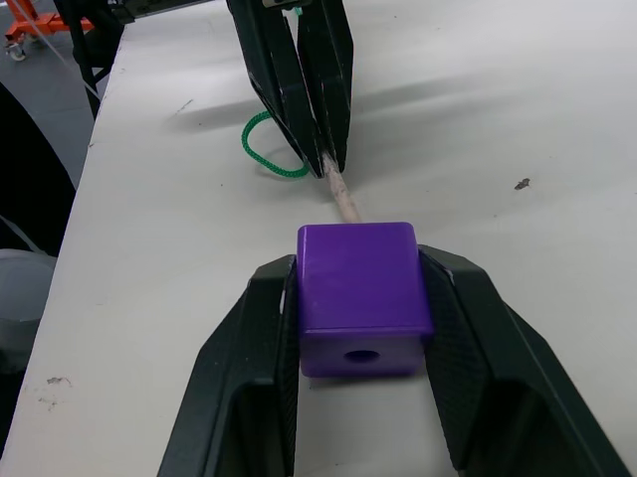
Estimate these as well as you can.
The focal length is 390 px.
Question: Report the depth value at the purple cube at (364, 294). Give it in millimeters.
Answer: Its depth is about 83mm.

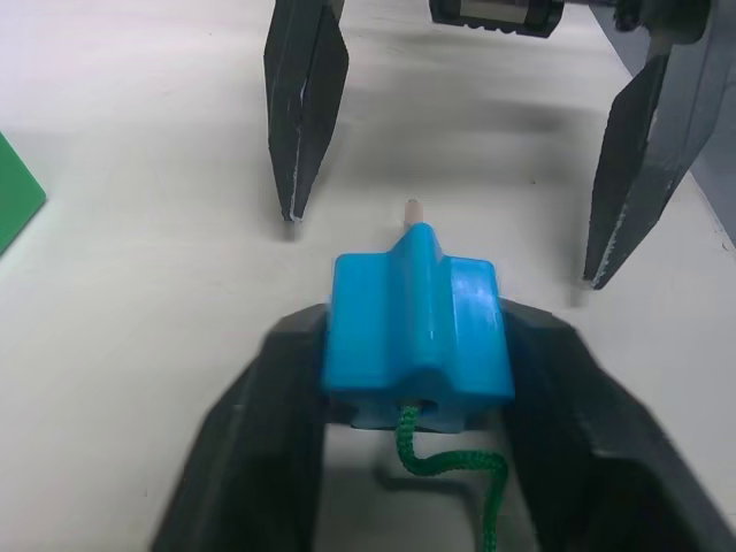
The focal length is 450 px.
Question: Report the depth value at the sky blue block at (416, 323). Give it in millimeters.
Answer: Its depth is about 75mm.

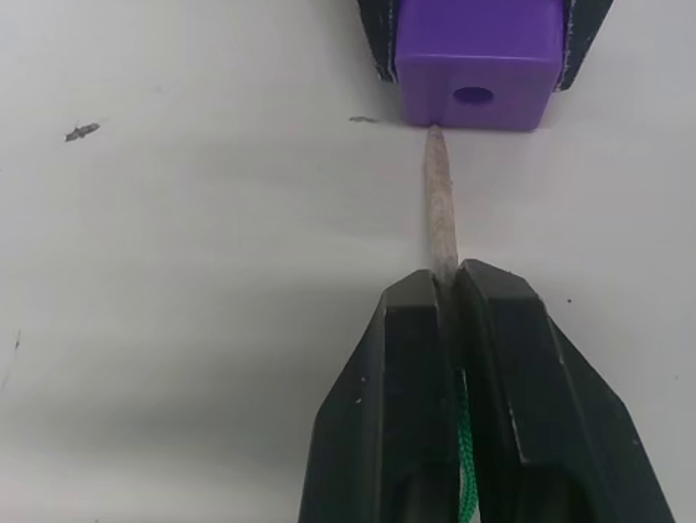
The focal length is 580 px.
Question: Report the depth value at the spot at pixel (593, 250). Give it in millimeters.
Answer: Its depth is about 111mm.

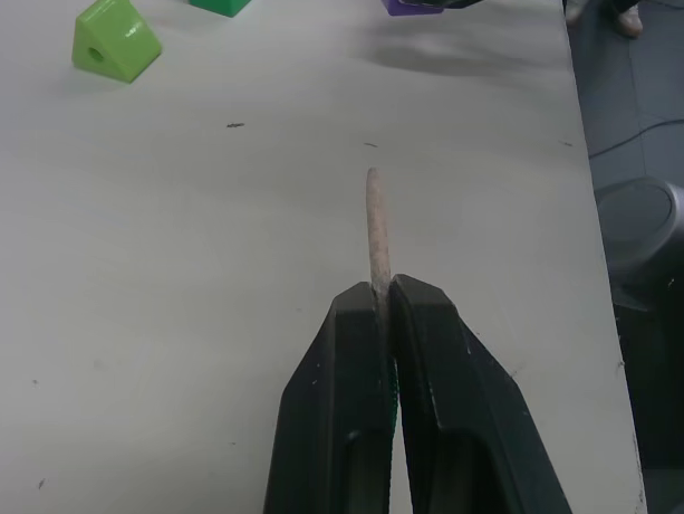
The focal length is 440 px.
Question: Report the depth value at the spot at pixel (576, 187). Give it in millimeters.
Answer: Its depth is about 194mm.

